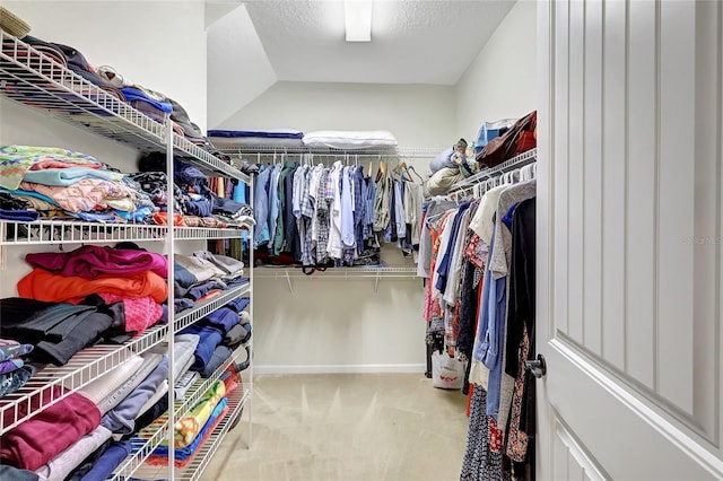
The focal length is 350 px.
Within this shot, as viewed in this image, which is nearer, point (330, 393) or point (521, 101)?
point (521, 101)

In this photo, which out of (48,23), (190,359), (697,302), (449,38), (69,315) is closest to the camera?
(697,302)

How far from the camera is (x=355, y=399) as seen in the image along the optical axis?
8.60 ft

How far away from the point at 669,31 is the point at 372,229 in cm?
237

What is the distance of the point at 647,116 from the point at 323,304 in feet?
9.31

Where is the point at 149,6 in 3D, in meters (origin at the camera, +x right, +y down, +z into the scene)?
(-0.97, -1.07, 1.60)

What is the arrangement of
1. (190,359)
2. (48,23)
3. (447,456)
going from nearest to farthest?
(48,23) < (190,359) < (447,456)

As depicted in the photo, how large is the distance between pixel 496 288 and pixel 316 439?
1522mm

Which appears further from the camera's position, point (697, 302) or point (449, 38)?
point (449, 38)

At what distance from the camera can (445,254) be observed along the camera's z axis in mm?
1914

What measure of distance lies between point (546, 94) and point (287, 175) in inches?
84.8

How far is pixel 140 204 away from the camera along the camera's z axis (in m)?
1.11

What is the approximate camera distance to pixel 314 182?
2711 millimetres

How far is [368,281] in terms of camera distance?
10.5ft

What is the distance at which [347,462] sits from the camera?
6.17 ft

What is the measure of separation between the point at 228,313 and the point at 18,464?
106 centimetres

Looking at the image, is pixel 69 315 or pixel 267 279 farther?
pixel 267 279

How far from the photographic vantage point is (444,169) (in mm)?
2486

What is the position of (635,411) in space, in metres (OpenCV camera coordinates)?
(0.46, 0.29, 0.59)

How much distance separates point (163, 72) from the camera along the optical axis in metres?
1.70

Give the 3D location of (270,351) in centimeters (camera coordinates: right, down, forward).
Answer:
(-81, 99, 313)

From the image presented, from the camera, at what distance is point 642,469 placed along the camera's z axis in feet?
1.87

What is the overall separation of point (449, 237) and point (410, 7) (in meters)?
1.43
